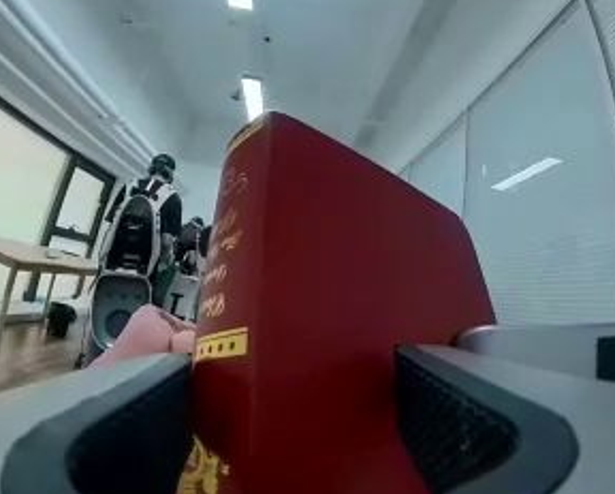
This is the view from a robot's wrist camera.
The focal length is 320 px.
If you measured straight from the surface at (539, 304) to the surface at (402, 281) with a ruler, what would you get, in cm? roughly 136.5 centimetres
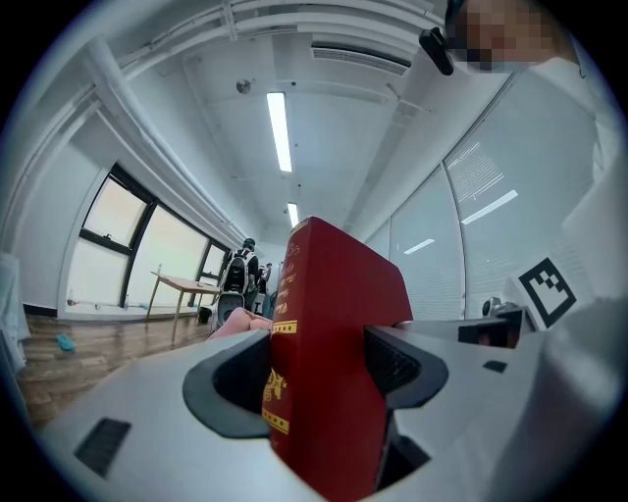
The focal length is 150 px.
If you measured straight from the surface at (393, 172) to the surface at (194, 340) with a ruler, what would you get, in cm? roughly 388.0 centimetres
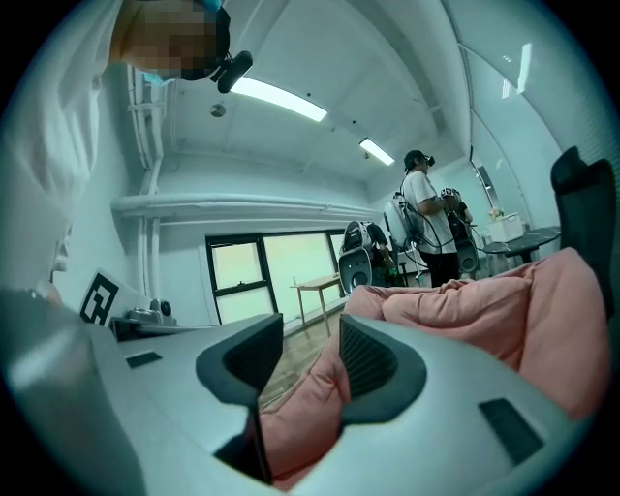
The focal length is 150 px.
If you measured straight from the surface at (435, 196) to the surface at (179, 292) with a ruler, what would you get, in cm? roughly 276.8 centimetres
